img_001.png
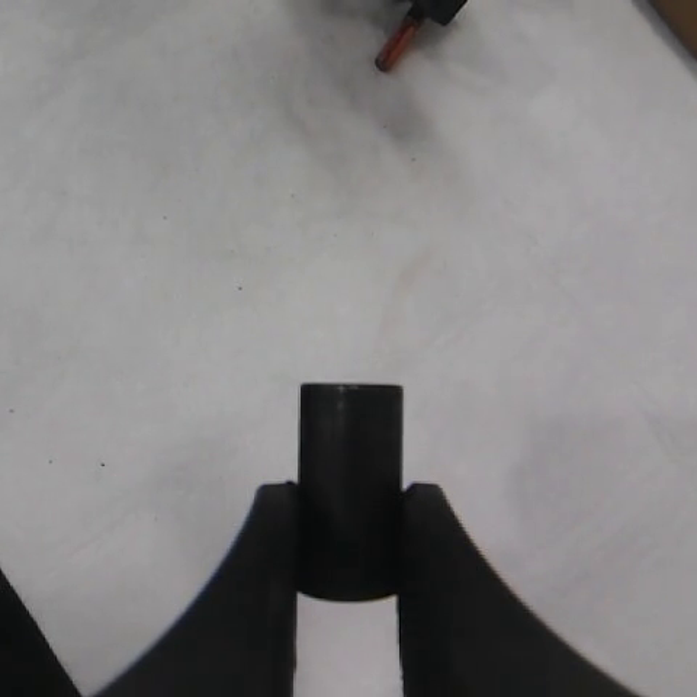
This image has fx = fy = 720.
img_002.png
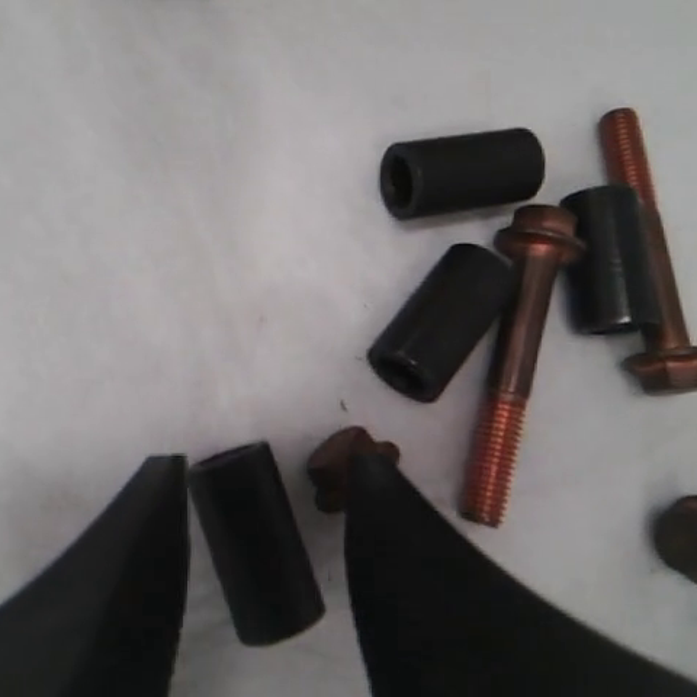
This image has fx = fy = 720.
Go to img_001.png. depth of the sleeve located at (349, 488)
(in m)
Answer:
0.11
